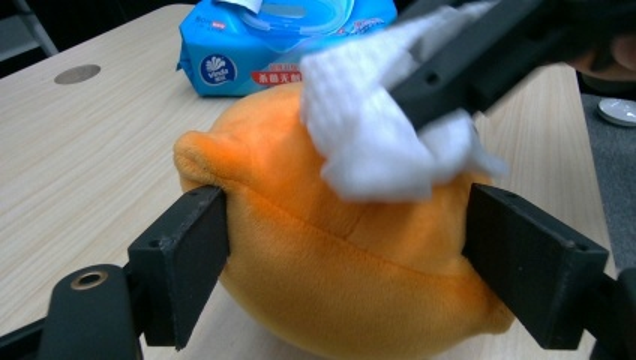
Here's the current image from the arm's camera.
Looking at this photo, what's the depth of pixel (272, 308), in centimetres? 8.4 cm
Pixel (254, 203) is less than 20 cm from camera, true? yes
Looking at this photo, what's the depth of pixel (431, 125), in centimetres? 7.2 cm
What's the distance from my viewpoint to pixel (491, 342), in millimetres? 148 mm
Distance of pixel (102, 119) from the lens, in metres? 0.304 m
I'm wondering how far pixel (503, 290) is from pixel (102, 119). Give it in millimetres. 345 mm
